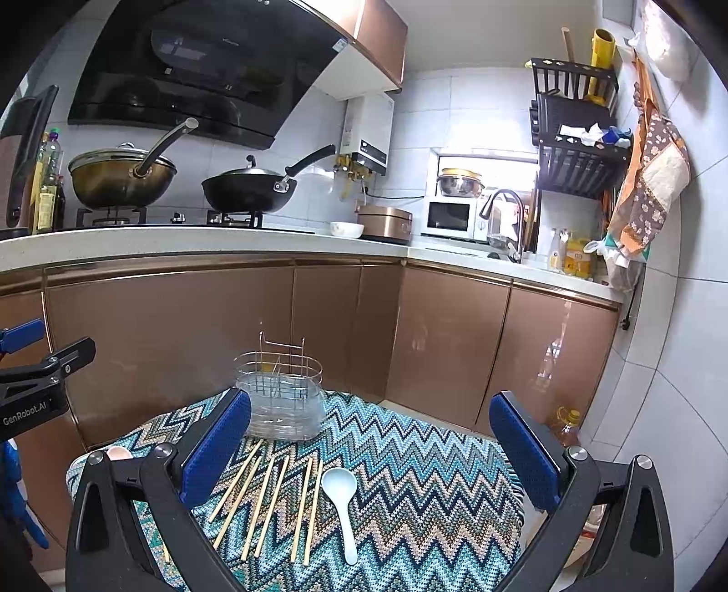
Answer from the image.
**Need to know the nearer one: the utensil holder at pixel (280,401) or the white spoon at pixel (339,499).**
white spoon

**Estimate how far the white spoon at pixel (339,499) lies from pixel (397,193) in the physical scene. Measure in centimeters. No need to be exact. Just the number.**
175

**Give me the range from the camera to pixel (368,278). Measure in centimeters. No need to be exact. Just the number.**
97

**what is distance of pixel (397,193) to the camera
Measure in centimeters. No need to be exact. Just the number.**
172

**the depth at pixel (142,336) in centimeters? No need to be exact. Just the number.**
37

